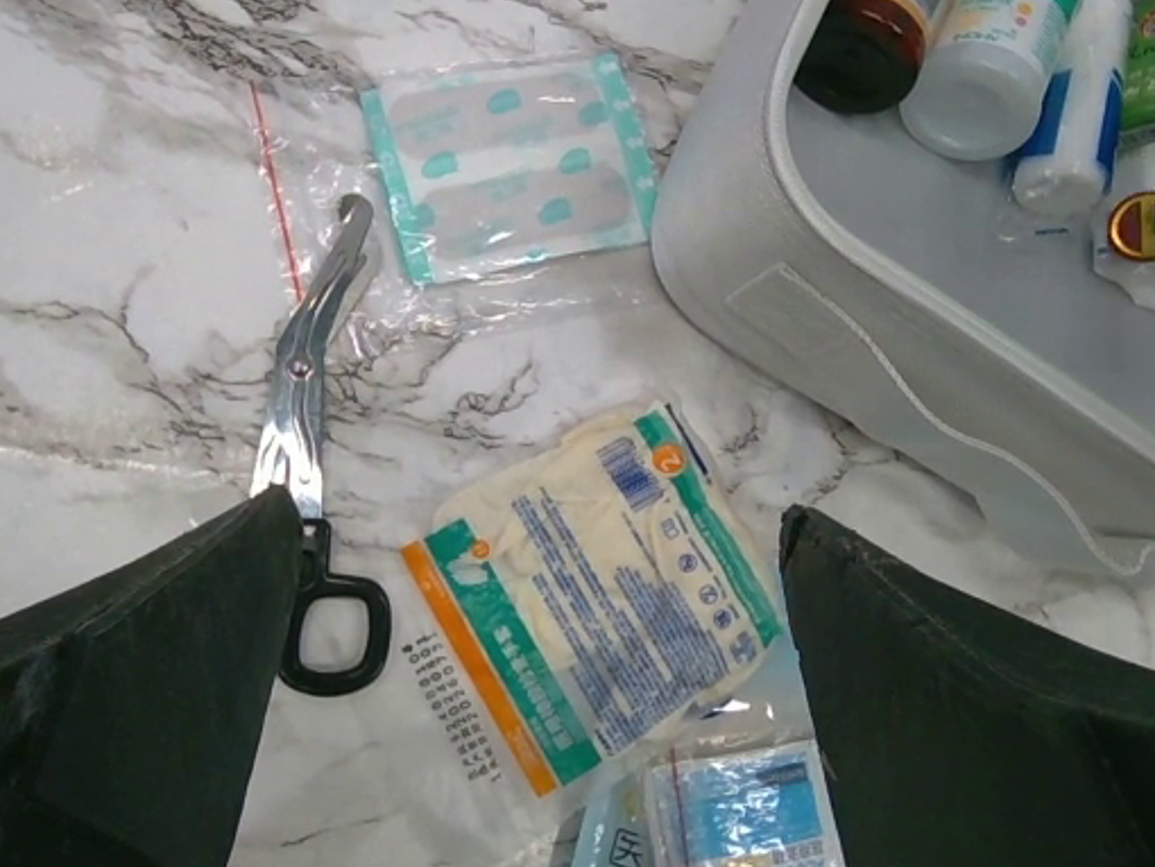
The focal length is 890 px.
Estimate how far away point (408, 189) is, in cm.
27.3
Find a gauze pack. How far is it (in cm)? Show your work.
Position in the image: (519, 161)
Opposite edges: (386, 187), (641, 133)
Size in the image = sqrt((641 - 386)^2 + (187 - 133)^2) = 261 px
Actual size ≈ 8.8 cm
Depth = focal length * actual size / size in the image = 890 * 8.8 / 261 = 30.0 cm
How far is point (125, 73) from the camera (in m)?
0.258
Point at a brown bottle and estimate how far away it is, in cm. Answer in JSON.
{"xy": [886, 12], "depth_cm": 27.7}
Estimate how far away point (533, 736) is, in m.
0.251
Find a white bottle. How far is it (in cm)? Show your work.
Position in the image: (972, 109)
Opposite edges: (955, 1), (1057, 51)
Size in the image = sqrt((1057 - 955)^2 + (51 - 1)^2) = 114 px
Actual size ≈ 3.8 cm
Depth = focal length * actual size / size in the image = 890 * 3.8 / 114 = 29.7 cm
